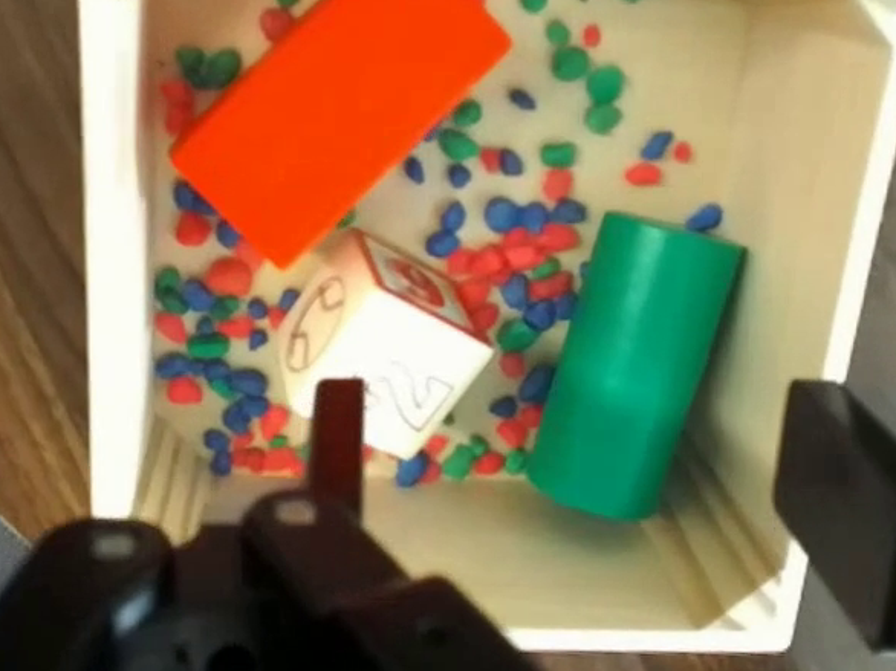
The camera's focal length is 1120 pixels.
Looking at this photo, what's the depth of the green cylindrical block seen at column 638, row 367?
23.1 cm

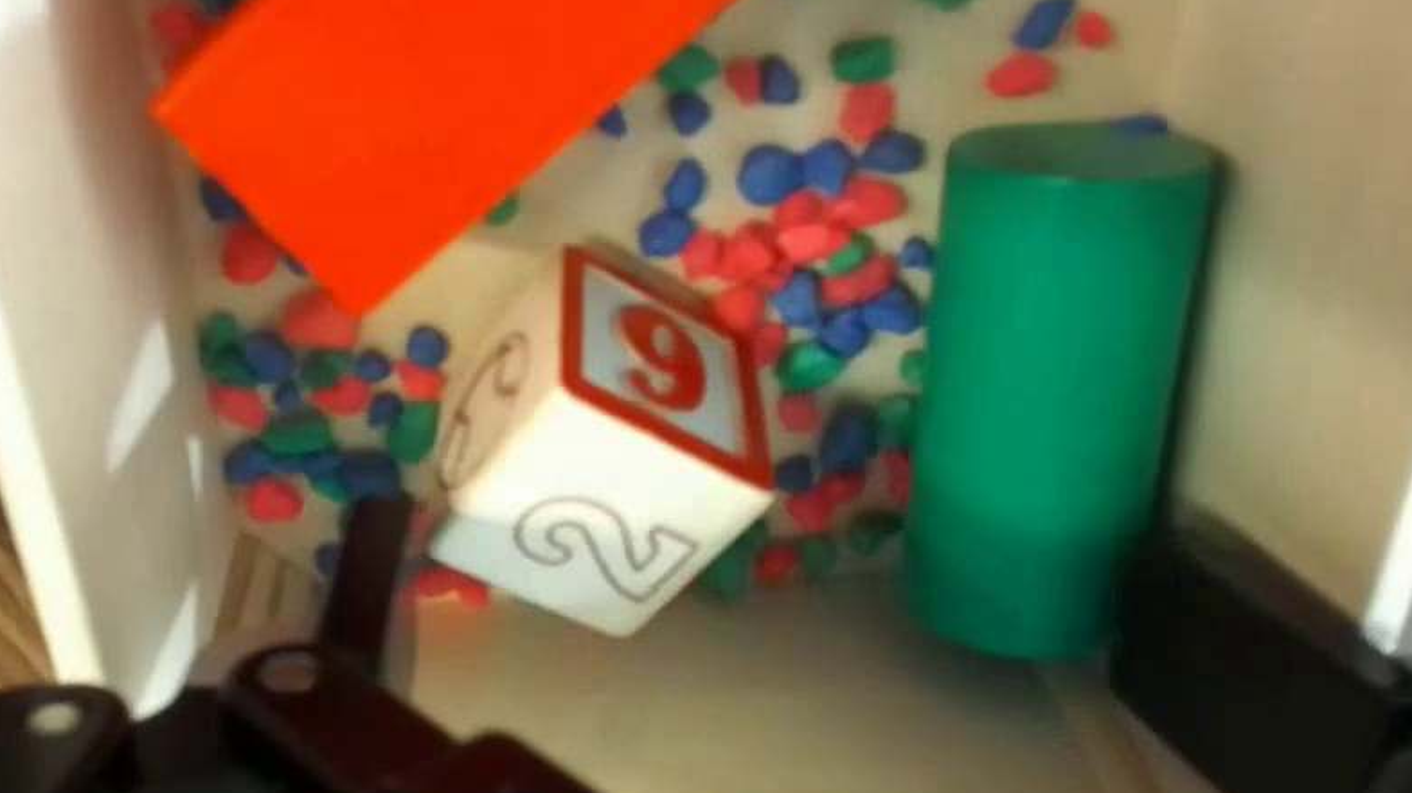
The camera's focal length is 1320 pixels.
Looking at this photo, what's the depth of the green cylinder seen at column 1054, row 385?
15.3 cm

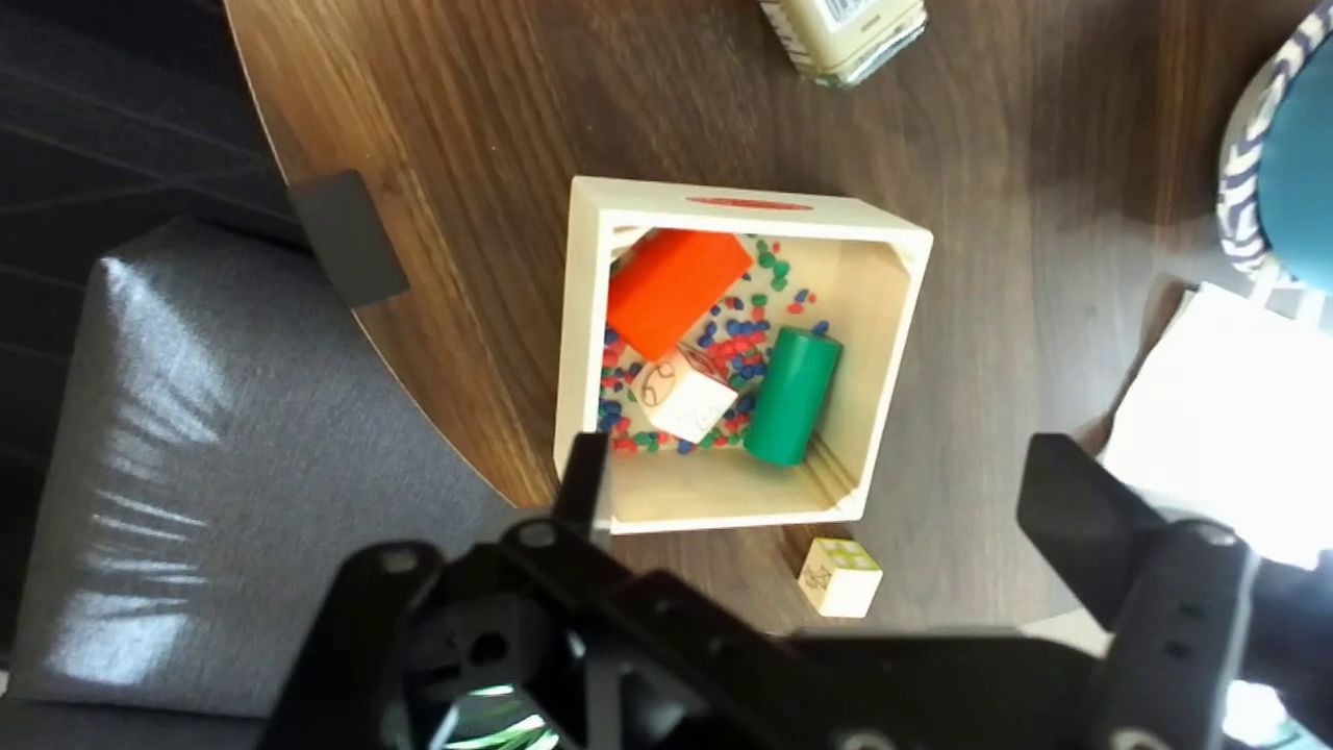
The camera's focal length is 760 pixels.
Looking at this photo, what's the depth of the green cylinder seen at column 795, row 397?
35.1 cm

